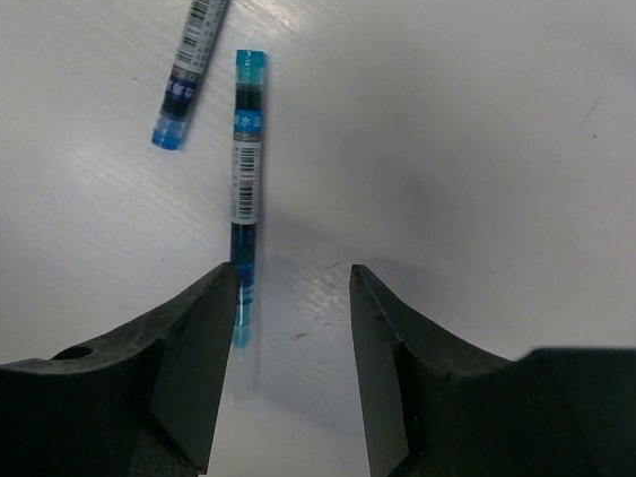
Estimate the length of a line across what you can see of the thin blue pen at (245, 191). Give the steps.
Actual size ≈ 11.5 cm
Edge pixels: (239, 347), (251, 51)
Size in pixels = √((251 − 239)² + (347 − 51)²) = 296 px
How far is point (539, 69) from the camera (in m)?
0.152
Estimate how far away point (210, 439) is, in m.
0.115
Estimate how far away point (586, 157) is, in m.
0.161
